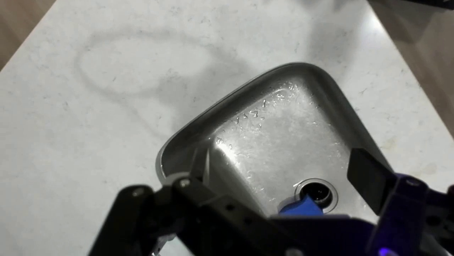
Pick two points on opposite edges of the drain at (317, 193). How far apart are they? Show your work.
Actual size ≈ 11.7 cm
Edge pixels: (299, 184), (336, 202)
Apparent size = √((336 - 299)² + (202 - 184)²) = 41 px
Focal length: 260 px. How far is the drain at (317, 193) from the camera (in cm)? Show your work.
Depth = focal length · actual size / apparent size = 260 · 11.7 / 41 = 74.2 cm
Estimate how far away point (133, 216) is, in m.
0.092
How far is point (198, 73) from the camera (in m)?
0.487
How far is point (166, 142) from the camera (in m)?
0.541
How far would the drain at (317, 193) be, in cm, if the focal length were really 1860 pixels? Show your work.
Depth = focal length · actual size / apparent size = 1860 · 11.7 / 41 = 530.8 cm
